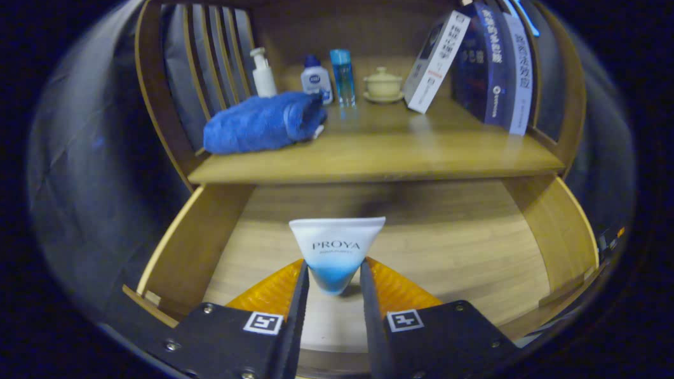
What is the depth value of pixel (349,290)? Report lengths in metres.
0.213m.

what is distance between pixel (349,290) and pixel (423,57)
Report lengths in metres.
0.467m.

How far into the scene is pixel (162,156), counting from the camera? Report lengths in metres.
0.491m.

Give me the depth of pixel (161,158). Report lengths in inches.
19.2in.

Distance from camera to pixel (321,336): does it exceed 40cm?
No.

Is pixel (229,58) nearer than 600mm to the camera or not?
Yes.

